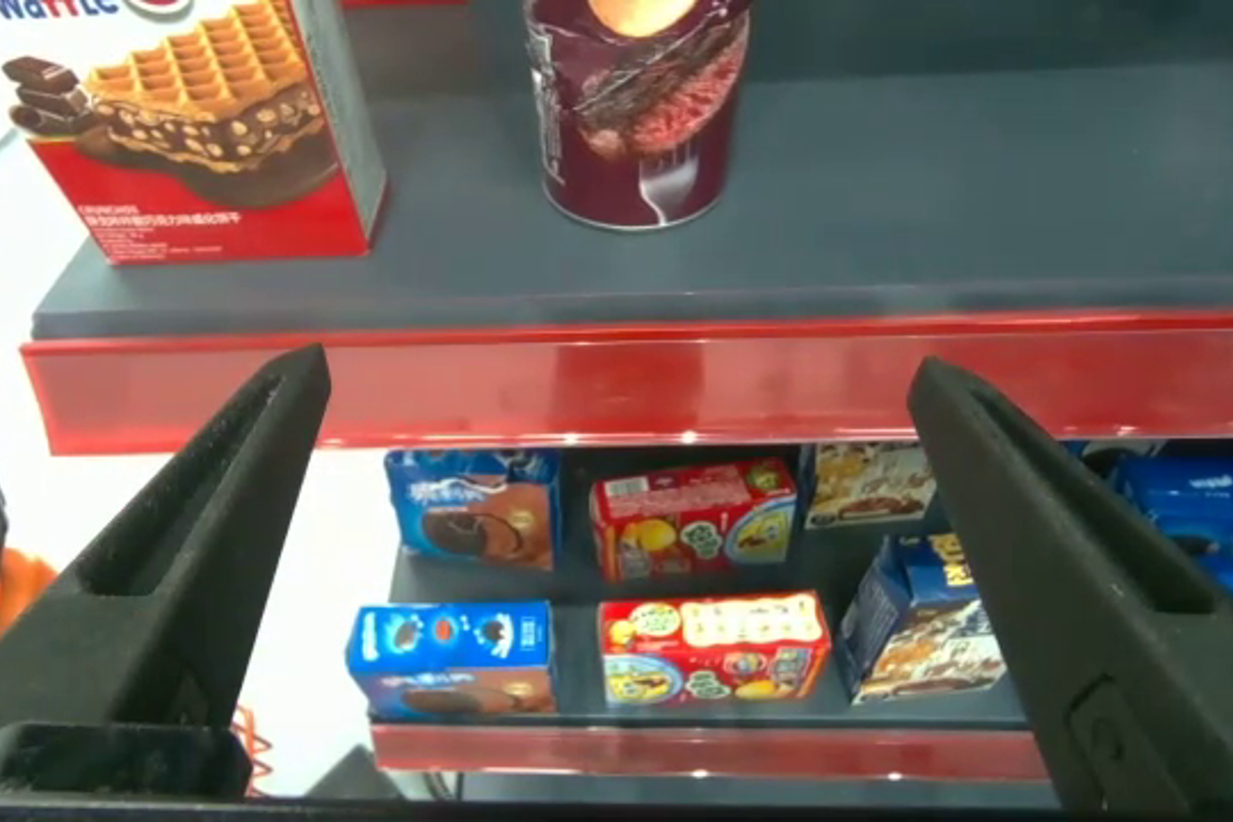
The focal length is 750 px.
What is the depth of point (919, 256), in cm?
23.5
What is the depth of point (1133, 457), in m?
0.495
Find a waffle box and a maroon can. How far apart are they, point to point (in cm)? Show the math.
Waffle box: at (186, 106), depth ≈ 21.7 cm
Maroon can: at (638, 60), depth ≈ 21.0 cm
Offset across the image ≈ 13.2 cm
Depth offset = 21.7 - 21.0 = 0.7 cm
Total distance = √(offset across the image² + depth offset²) = √(13.2² + 0.7²) = 13.2 cm
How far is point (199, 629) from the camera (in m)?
0.083
